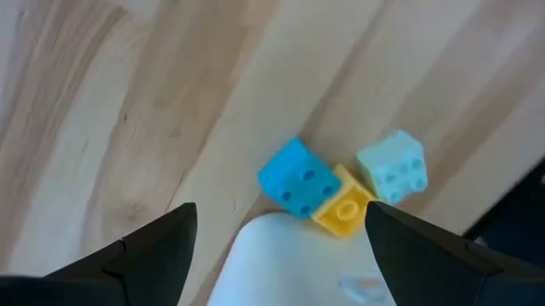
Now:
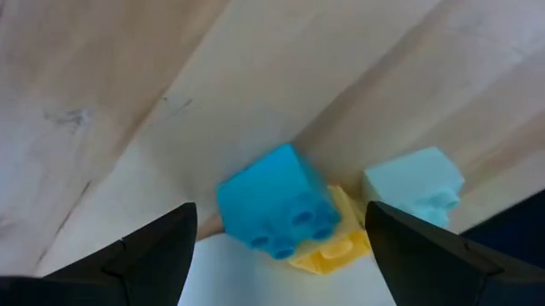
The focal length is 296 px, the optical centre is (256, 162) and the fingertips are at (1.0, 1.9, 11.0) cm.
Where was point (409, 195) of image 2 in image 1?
[390, 164]
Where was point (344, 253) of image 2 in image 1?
[353, 216]
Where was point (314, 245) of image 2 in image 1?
[326, 201]
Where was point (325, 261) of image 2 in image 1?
[341, 222]
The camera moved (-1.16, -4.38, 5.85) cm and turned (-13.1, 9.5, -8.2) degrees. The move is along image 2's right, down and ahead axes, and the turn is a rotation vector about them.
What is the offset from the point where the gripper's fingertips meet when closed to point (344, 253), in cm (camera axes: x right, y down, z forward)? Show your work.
Match in image 1: (353, 216)
Lens distortion: small
Without the rotation = (353, 216) rotated by (13.1, -9.5, 8.2) degrees = (296, 156)
Disparity in y = 156 - 253 = -97 px
Pixels from centre = 156 - 162 = -6 px
Depth = (focal length * move down - pixels from centre * move ahead) / disparity = (296 * (-4.38) - (-6) * 5.85) / (-97) = (-1296.48 - (-35.1)) / (-97) = -1261.38 / (-97) = 13.0 cm
Right of the camera = (x - centre x) * depth / focal length = (344 - 256) * 13.0 / 296 = 3.9 cm
Down from the camera = (y - centre y) * depth / focal length = (253 - 162) * 13.0 / 296 = 4.0 cm
From the fingertips = (right, down, depth) - fingertips = (3.9, 4.0, 13.0) - (1.0, 1.9, 11.0) = (2.9, 2.1, 2.0) cm
If I closed now, would that point be between the fingertips? no
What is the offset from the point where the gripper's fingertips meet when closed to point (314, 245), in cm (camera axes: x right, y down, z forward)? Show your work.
Match in image 1: (326, 201)
Lens distortion: small
Without the rotation = (326, 201) rotated by (13.1, -9.5, 8.2) degrees = (274, 139)
Disparity in y = 139 - 245 = -106 px
Pixels from centre = 139 - 162 = -23 px
Depth = (focal length * move down - pixels from centre * move ahead) / disparity = (296 * (-4.38) - (-23) * 5.85) / (-106) = (-1296.48 - (-134.55)) / (-106) = -1161.93 / (-106) = 11.0 cm
Right of the camera = (x - centre x) * depth / focal length = (314 - 256) * 11.0 / 296 = 2.2 cm
Down from the camera = (y - centre y) * depth / focal length = (245 - 162) * 11.0 / 296 = 3.1 cm
From the fingertips = (right, down, depth) - fingertips = (2.2, 3.1, 11.0) - (1.0, 1.9, 11.0) = (1.2, 1.2, 0.0) cm
If I closed now, would that point be between the fingertips? maybe
